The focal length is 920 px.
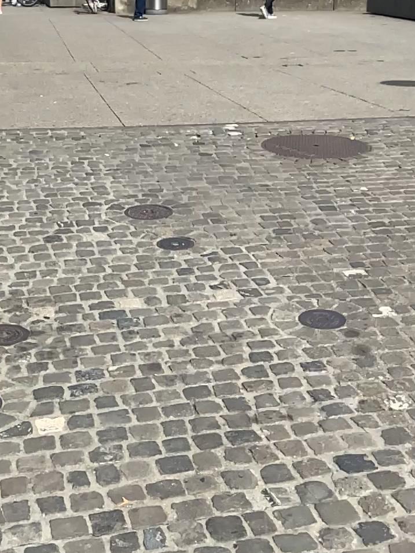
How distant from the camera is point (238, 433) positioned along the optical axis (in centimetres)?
279

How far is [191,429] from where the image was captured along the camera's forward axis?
9.23 feet

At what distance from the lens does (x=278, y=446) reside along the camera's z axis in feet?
8.93

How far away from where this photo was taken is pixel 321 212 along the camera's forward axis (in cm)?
479

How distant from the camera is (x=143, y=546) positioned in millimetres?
2291

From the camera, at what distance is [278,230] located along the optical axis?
4537 millimetres

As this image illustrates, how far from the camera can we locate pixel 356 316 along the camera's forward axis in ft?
11.8
